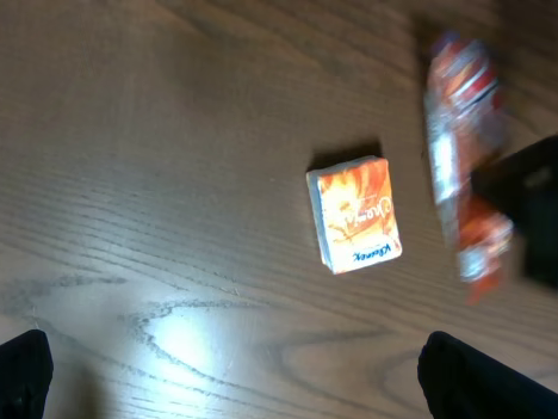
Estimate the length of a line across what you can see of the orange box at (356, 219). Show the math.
Actual span ~ 7.4 cm
Endpoints: (345, 162), (365, 265)
Apparent span = sqrt((365 - 345)**2 + (265 - 162)**2) = 105 px
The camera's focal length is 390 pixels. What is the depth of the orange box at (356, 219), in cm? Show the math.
Distance from the camera = focal length * actual span / apparent span = 390 * 7.4 / 105 = 27.5 cm
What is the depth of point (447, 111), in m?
0.27
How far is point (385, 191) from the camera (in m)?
0.26
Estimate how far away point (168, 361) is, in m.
0.30
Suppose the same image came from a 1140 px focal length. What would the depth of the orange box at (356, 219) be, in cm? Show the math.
Distance from the camera = focal length * actual span / apparent span = 1140 * 7.4 / 105 = 80.3 cm
